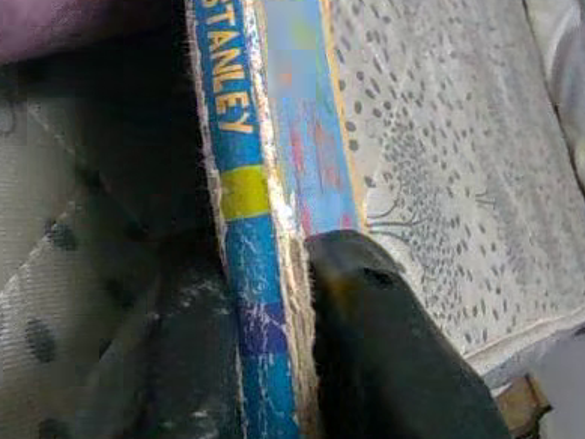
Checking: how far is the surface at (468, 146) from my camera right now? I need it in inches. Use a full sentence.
The surface at (468, 146) sits 15.4 in from the camera.
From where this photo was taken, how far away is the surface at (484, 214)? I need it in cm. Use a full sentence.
Measured from the camera, the surface at (484, 214) is 37.9 cm away.
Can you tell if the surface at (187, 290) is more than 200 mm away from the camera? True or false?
false
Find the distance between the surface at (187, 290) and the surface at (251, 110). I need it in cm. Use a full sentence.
The direct distance between the surface at (187, 290) and the surface at (251, 110) works out to 2.3 cm.
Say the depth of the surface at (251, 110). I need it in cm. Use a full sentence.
From the viewpoint of this photo, the surface at (251, 110) is 7.4 cm away.
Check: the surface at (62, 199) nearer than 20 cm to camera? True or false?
true
